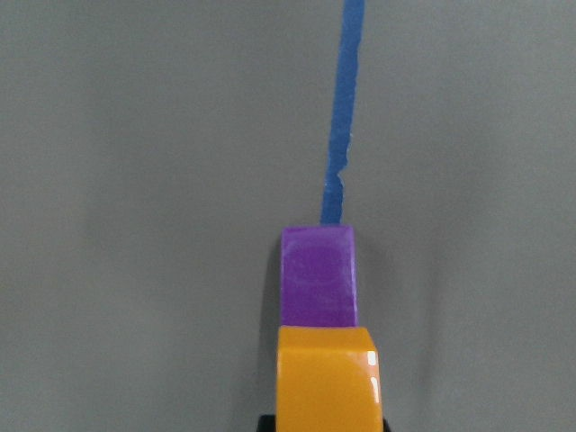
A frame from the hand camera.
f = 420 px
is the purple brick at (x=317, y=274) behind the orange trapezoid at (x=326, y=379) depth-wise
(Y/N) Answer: Y
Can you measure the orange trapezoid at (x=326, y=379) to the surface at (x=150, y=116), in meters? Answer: 0.148
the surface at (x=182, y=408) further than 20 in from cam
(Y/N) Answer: N
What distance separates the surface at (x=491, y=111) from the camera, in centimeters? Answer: 19.0
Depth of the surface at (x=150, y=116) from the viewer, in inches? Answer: 8.0
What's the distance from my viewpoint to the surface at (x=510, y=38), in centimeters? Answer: 18.8
